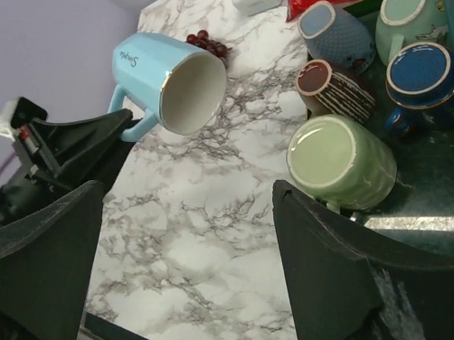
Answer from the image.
<question>From the camera's view, to catch the light blue mug near (185,94) before it topples sideways into the pale green mug near (340,165), put the support on its right or left side?</question>
<answer>right</answer>
<question>To guide a person at the camera from the pale green mug near (340,165) to the light blue mug near (185,94), do I say go left or right?</question>
<answer>left</answer>
<question>Which side of the image, left or right, is farther from the dark green tray near (435,210)?</question>
<answer>left</answer>
